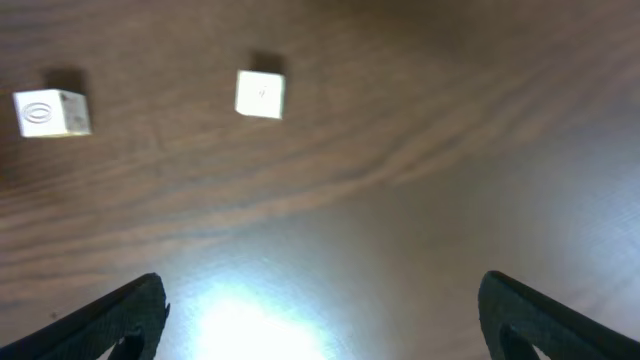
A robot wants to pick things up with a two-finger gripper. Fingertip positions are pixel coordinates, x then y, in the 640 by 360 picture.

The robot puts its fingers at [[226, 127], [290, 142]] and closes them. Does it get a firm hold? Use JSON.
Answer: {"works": false, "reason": "slips"}

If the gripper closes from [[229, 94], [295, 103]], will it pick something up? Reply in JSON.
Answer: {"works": true}

